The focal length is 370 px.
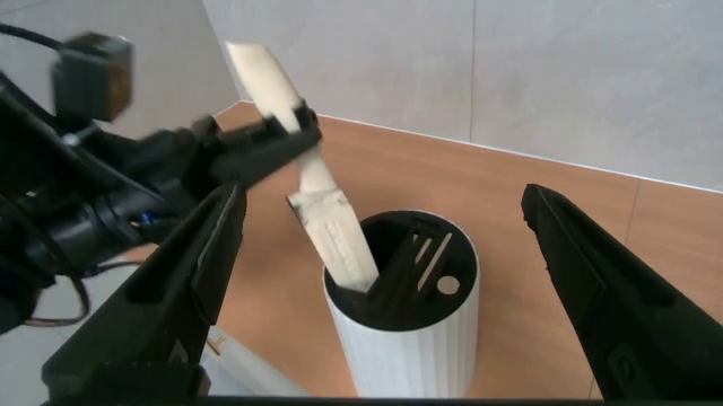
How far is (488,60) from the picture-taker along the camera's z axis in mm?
639

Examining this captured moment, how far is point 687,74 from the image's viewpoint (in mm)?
489

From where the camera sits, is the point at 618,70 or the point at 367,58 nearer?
the point at 618,70

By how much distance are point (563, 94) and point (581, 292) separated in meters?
0.61

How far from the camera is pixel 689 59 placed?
1.566ft

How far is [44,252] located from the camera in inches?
10.65

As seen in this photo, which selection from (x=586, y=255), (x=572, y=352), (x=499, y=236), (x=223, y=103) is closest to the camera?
(x=586, y=255)

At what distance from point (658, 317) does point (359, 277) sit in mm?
278

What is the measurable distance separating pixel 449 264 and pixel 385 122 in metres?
0.57

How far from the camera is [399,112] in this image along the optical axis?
83.0 cm

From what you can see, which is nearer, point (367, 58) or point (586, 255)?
point (586, 255)

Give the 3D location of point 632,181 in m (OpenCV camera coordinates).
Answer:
(0.460, -0.034, 0.613)

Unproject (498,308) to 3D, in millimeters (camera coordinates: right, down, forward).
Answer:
(186, 143, 488)

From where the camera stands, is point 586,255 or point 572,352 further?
point 572,352

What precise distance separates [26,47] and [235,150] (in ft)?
2.52

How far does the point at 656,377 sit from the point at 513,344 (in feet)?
1.39

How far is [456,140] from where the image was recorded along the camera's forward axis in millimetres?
790

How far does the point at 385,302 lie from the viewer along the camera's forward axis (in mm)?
326

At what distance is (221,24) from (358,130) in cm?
49.6

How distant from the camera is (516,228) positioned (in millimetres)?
582

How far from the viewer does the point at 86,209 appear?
0.27 meters

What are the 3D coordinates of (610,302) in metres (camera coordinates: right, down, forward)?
(0.058, 0.023, 0.083)

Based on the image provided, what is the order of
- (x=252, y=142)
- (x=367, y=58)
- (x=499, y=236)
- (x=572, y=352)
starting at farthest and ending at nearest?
(x=367, y=58) > (x=499, y=236) > (x=572, y=352) > (x=252, y=142)
